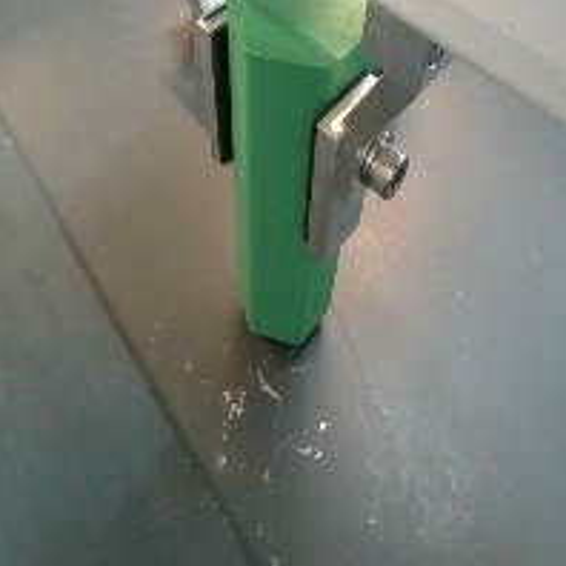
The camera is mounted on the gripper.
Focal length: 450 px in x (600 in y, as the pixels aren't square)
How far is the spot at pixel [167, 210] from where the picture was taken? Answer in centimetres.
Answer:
Roughly 22.7 cm from the viewpoint.
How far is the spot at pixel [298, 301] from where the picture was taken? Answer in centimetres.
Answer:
Roughly 16.7 cm from the viewpoint.
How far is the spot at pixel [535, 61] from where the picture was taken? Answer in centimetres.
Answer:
Roughly 6.5 cm from the viewpoint.
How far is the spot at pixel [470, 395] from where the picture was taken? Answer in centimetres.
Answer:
Roughly 18.7 cm from the viewpoint.
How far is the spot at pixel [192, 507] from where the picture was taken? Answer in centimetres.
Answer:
Roughly 14.7 cm from the viewpoint.
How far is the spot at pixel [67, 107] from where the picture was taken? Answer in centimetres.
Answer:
Roughly 26.2 cm from the viewpoint.
